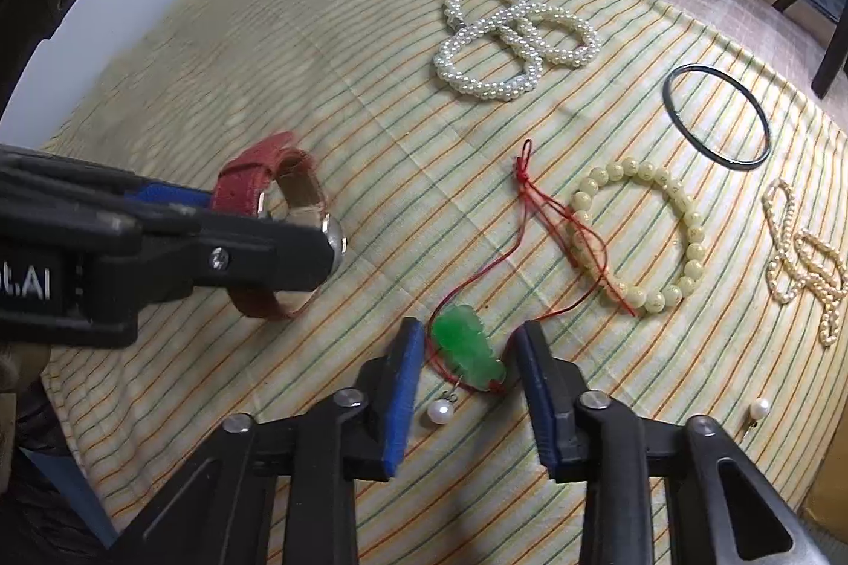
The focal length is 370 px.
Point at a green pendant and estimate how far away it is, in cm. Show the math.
Location: (457, 330)
Edges: (446, 308), (487, 389)
Span in the image = sqrt((487 - 446)^2 + (389 - 308)^2) = 91 px
Actual span: about 3.0 cm
Depth = focal length * actual span / span in the image = 370 * 3.0 / 91 = 12.2 cm
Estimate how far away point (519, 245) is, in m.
0.134
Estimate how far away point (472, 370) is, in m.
0.115
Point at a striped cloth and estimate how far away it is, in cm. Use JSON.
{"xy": [316, 30], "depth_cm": 19.4}
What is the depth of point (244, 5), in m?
0.221
